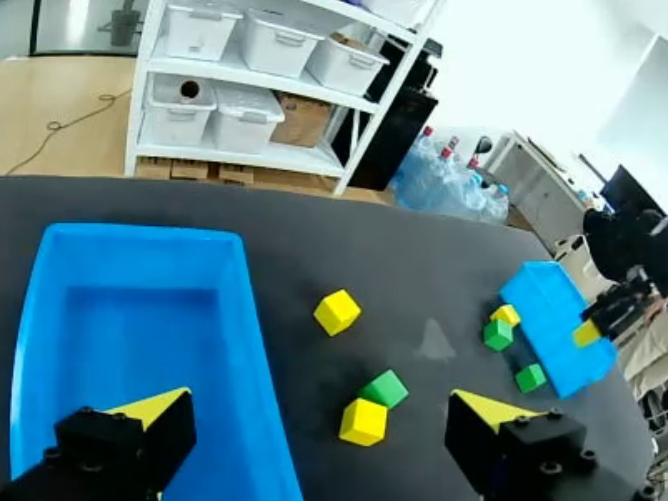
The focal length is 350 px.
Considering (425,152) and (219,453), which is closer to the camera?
(219,453)

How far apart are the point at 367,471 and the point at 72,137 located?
1913 millimetres

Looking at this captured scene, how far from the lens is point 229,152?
1.509 m

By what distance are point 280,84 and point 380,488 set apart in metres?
1.427

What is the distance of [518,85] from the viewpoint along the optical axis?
2349 mm

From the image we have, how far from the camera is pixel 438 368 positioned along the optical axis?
0.379 meters

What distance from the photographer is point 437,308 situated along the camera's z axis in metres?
0.453

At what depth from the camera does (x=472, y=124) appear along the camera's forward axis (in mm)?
2523

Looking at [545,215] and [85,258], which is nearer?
[85,258]

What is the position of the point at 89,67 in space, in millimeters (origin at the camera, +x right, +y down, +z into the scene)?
(-1810, -1414, 1892)

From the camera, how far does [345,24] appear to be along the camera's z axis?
1.638 m

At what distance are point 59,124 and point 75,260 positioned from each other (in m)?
1.839

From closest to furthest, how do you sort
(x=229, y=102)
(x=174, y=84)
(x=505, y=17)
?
(x=174, y=84) → (x=229, y=102) → (x=505, y=17)

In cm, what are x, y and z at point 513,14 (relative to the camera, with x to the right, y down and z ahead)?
(131.3, -172.2, 186.4)

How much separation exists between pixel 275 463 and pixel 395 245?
0.377 metres

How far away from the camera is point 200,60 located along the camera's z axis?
1177 millimetres

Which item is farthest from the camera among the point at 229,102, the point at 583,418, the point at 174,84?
the point at 229,102

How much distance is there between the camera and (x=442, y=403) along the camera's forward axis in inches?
13.58

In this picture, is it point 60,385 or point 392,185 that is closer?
point 60,385

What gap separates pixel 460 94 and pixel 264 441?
2.643m

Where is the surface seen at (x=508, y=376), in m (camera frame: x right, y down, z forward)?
(0.244, 0.172, 0.421)

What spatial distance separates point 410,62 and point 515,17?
1.341m

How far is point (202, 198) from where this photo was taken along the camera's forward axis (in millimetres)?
410
